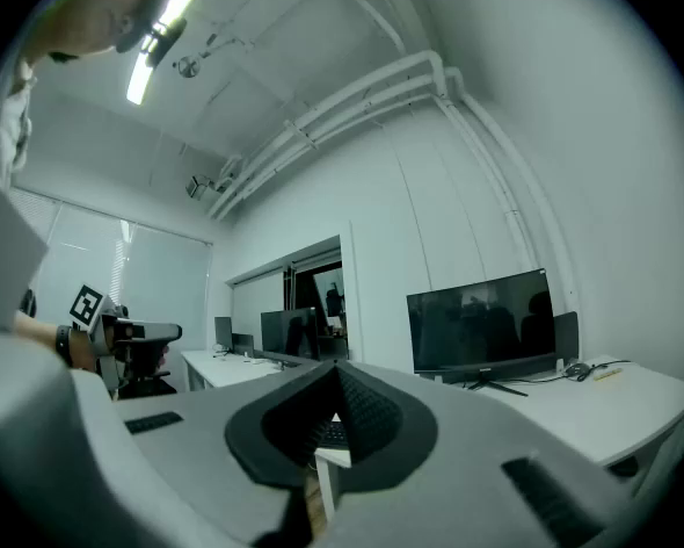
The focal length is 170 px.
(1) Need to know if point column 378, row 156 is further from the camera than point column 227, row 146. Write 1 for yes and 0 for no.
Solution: 0
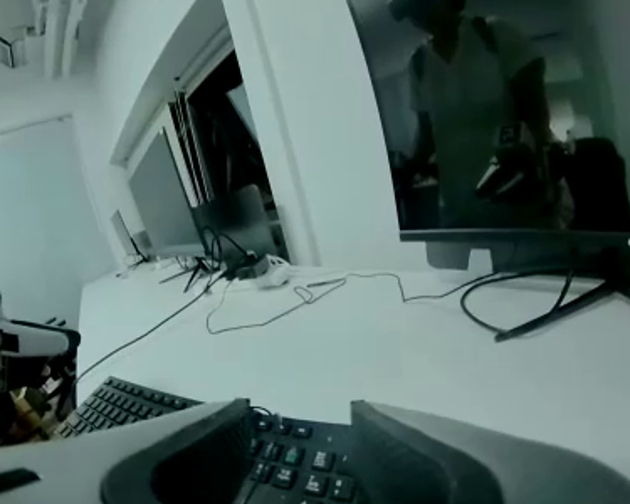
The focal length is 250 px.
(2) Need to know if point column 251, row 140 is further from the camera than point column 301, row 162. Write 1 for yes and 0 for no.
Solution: 1
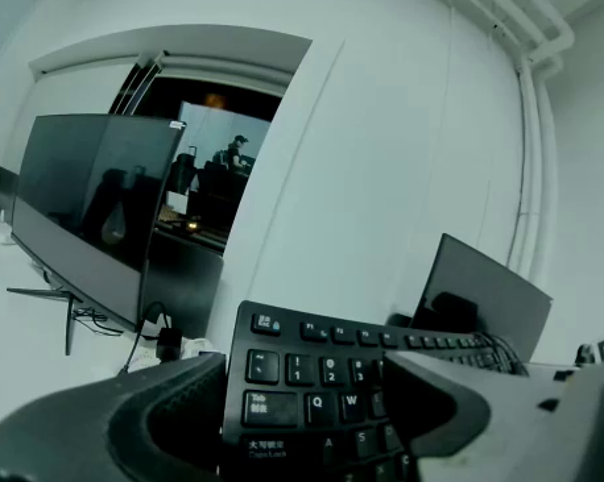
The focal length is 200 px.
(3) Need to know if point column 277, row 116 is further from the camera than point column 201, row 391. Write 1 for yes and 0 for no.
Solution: 1
